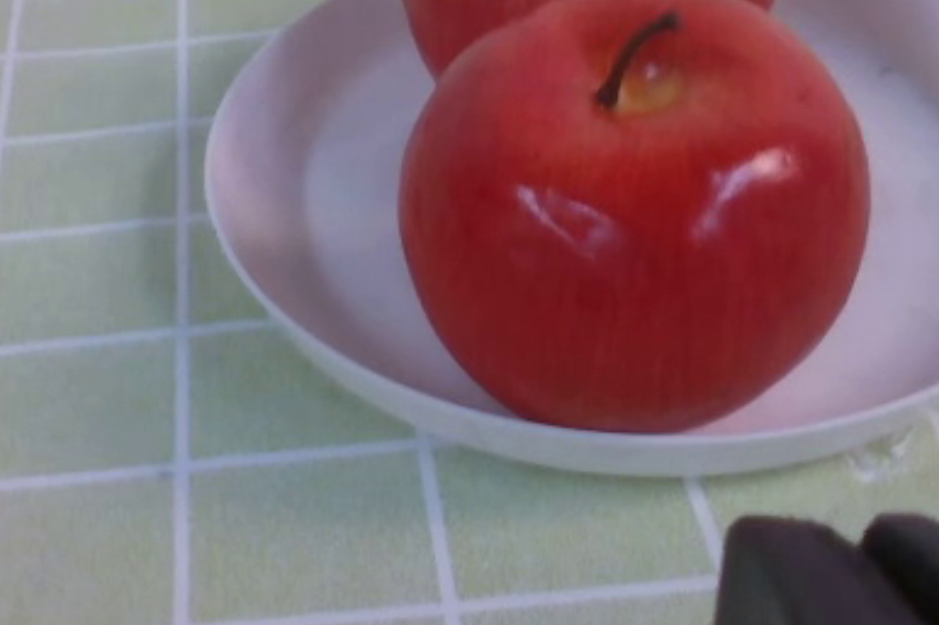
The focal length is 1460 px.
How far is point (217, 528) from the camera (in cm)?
27.4
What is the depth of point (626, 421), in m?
0.256
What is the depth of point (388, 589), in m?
0.259
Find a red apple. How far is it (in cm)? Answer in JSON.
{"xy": [633, 186], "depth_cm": 23.2}
